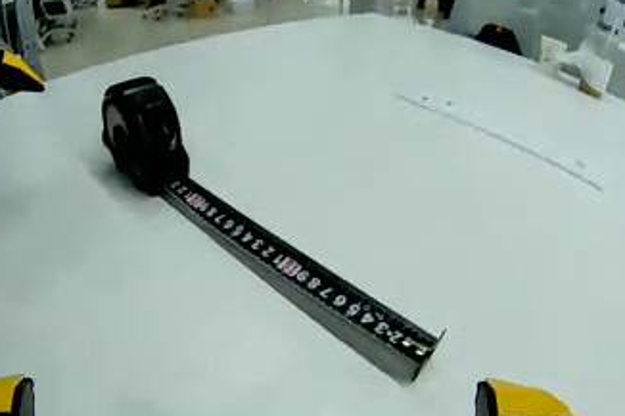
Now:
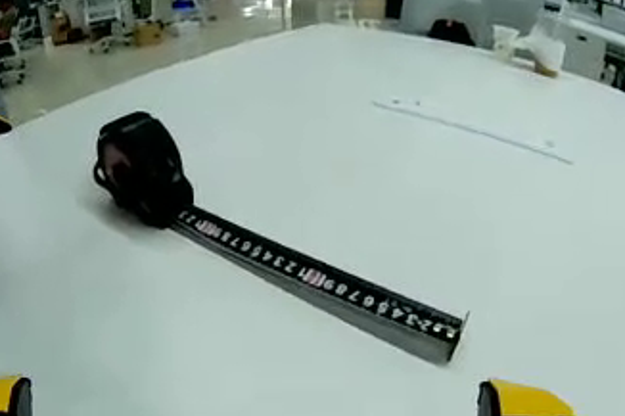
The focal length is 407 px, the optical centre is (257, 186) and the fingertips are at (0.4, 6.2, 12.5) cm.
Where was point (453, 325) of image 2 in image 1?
[425, 342]
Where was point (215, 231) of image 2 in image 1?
[202, 204]
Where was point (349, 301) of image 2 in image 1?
[319, 298]
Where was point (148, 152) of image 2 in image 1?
[145, 117]
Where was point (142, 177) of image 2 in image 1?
[138, 141]
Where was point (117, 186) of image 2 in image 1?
[116, 148]
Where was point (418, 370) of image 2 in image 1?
[378, 385]
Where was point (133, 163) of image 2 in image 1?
[129, 127]
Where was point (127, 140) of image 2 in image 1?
[127, 104]
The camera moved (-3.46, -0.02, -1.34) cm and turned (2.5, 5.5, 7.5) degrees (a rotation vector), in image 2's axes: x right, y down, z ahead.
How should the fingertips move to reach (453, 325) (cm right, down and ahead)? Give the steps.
In image 1: (425, 342)
Lens distortion: too large to triangulate
Estimated depth ~ 21.0 cm
Right of the camera ~ 11.6 cm
Down from the camera ~ 8.2 cm
From the fingertips = (right, down, depth) - fingertips = (11.6, 8.2, 21.0) - (0.4, 6.2, 12.5) = (11.2, 2.0, 8.5) cm
Would closing now pinch that exact spot? no
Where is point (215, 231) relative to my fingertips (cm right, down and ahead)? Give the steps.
In image 1: (202, 204)
Lens distortion: small
Without the rotation = (202, 204) rotated by (-2.5, -5.5, -7.5) degrees = (166, 232)
Disparity in x = 166 - 215 = -49 px
Pixels from centre = 166 - 257 = -91 px
Depth = (focal length * move right - pixels from centre * move ahead) / disparity = (407 * (-3.46) - (-91) * (-1.34)) / (-49) = (-1408.22 - 121.94) / (-49) = -1530.16 / (-49) = 31.2 cm
Right of the camera = (x - centre x) * depth / focal length = (215 - 257) * 31.2 / 407 = -3.2 cm
Down from the camera = (y - centre y) * depth / focal length = (231 - 186) * 31.2 / 407 = 3.4 cm
From the fingertips = (right, down, depth) - fingertips = (-3.2, 3.4, 31.2) - (0.4, 6.2, 12.5) = (-3.6, -2.8, 18.7) cm
Would closing now pinch that exact spot? no
